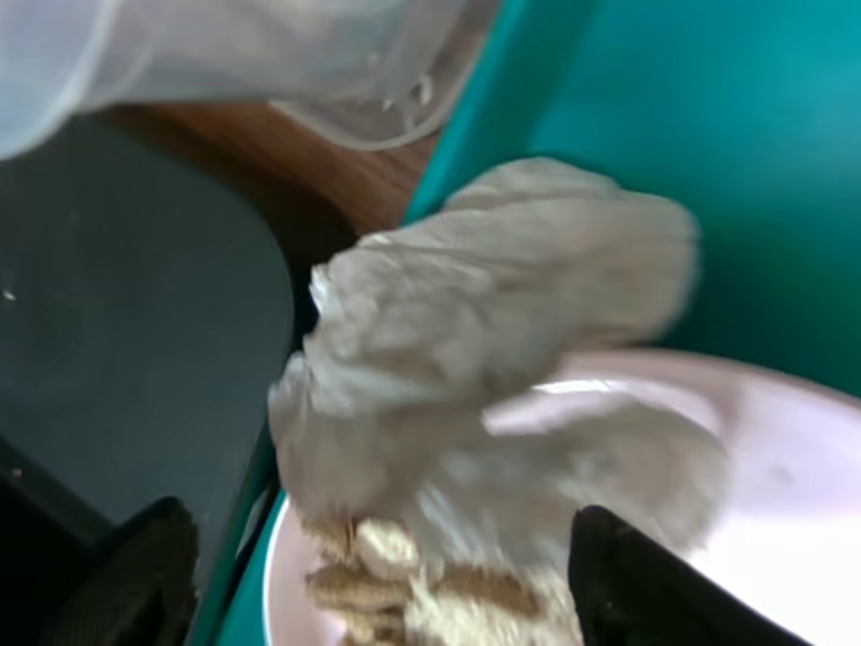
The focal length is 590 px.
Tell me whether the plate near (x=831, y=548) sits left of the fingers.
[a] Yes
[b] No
[b] No
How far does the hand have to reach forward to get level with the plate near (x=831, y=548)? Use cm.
0.9 centimetres.
